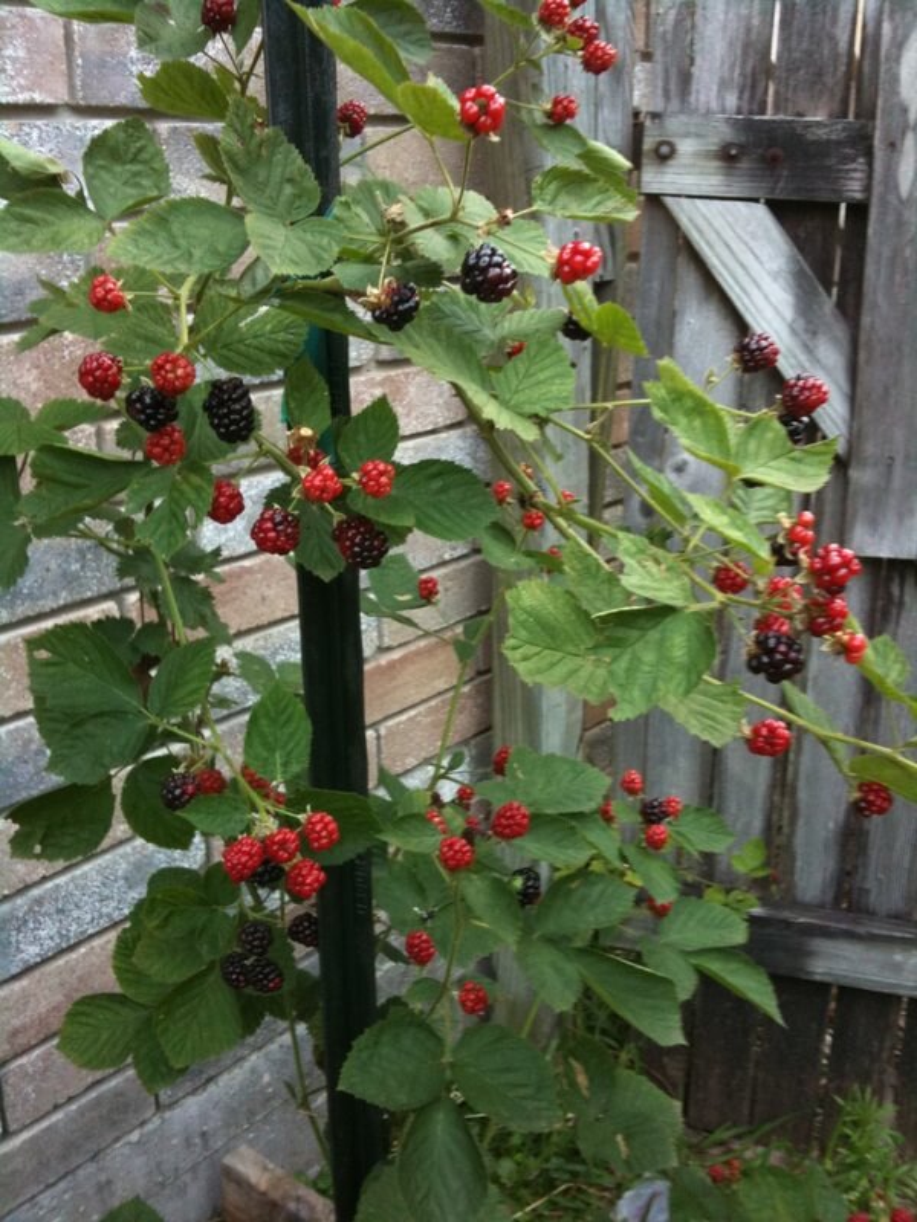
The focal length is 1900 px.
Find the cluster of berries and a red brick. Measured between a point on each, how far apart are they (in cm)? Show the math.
Cluster of berries: pixel (285, 854), depth ~ 121.4 cm
Red brick: pixel (428, 727), depth ~ 219.7 cm
Difference in the image plane ~ 7.9 cm
Depth difference = 219.7 - 121.4 = 98.3 cm
Distance = sqrt(difference in the image plane**2 + depth difference**2) = sqrt(7.9**2 + 98.3**2) = 98.6 cm
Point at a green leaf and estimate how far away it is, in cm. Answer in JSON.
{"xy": [84, 703], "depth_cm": 128.7}
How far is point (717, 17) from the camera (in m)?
2.023
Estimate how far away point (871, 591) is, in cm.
213.6
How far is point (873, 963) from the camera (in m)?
2.242
